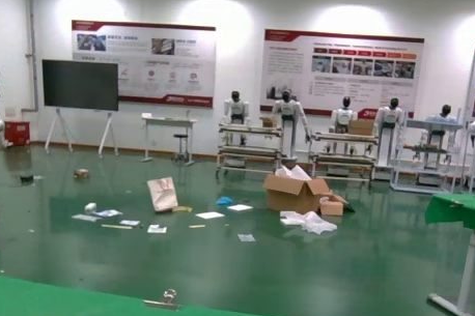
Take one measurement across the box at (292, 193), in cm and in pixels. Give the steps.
True span: about 61.5 cm
Edges: (267, 192), (321, 196)
Span in the image = sqrt((321 - 267)^2 + (196 - 192)^2) = 54 px
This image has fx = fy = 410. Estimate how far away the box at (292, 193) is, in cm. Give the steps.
Distance from the camera = focal length * true span / span in the image = 410 * 61.5 / 54 = 466.9 cm
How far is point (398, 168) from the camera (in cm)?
623.1
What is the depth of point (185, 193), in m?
5.04
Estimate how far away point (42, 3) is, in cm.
685.6
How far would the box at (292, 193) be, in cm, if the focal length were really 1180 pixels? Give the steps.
Distance from the camera = focal length * true span / span in the image = 1180 * 61.5 / 54 = 1343.9 cm
